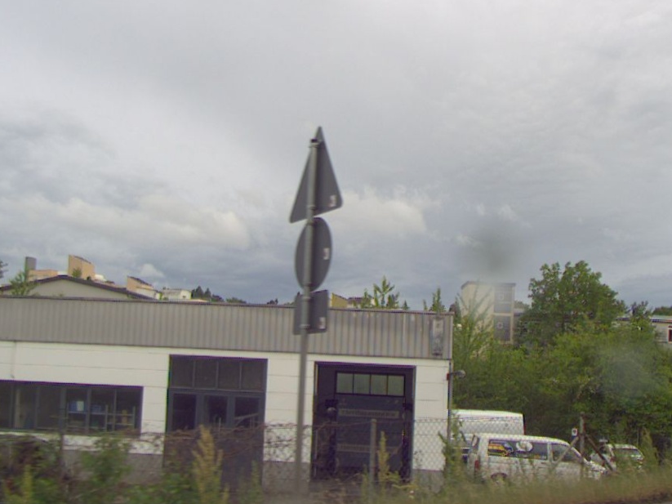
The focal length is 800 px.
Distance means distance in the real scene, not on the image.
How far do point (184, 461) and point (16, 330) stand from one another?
840 inches

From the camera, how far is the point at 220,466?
22.8 ft

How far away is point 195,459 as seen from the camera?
6434 mm

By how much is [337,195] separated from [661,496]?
4.15 metres

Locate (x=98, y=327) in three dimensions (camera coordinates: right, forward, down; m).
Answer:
(-7.46, 24.94, 2.26)

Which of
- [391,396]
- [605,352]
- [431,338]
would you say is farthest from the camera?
[605,352]

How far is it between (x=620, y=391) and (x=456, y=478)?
1389 inches

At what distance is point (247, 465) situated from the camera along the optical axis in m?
6.99

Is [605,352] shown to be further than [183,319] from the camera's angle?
Yes

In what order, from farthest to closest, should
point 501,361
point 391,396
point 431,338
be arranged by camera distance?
point 501,361 → point 391,396 → point 431,338

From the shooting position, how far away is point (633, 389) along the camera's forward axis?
40246mm

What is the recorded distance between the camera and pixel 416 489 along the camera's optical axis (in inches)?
934

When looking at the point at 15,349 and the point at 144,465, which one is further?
the point at 15,349

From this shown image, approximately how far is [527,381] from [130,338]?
2553 centimetres

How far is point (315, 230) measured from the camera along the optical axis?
21.4 ft

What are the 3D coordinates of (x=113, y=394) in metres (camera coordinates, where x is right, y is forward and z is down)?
(-6.99, 24.66, 4.26)

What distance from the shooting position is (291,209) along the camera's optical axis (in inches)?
273

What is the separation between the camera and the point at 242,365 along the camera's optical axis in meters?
24.6

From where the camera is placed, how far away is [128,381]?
24.8m

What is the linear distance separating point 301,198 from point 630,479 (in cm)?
411

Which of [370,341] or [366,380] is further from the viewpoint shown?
[366,380]

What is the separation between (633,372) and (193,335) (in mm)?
24700

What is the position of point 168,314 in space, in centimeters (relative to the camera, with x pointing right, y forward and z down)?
(-523, 2485, 185)
